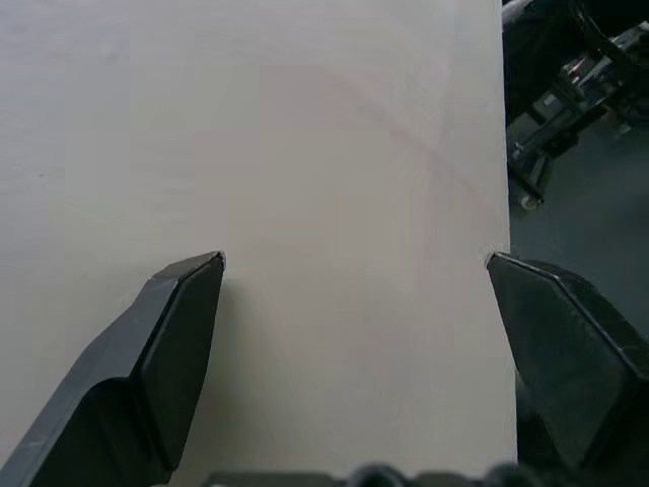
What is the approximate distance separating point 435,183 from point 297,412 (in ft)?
0.425

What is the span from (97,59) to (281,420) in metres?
0.115

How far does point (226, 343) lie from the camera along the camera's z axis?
0.330 ft

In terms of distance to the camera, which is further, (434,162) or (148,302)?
(434,162)

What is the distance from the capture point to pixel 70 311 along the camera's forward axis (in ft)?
0.280

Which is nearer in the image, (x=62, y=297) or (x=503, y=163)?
(x=62, y=297)

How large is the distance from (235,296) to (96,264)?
0.110 feet

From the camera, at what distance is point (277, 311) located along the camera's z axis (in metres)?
0.110

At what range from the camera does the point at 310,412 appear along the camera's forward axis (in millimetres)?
104

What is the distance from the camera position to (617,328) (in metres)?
0.065

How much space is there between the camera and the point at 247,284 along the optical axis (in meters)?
0.108

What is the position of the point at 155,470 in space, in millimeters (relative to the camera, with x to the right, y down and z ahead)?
(-30, 40, 70)

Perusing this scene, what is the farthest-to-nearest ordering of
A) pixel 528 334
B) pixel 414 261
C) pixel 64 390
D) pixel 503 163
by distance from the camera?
1. pixel 503 163
2. pixel 414 261
3. pixel 528 334
4. pixel 64 390

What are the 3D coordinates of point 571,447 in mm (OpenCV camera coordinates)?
(44, 36, 70)

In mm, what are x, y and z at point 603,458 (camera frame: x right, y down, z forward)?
(46, 35, 64)

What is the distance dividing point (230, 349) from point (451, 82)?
20.7 centimetres

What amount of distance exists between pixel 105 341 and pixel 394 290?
9.4 cm

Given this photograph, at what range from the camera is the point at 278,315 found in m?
0.110

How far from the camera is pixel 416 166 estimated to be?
188 millimetres

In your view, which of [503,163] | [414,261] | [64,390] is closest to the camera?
[64,390]

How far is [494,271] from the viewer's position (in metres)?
0.101
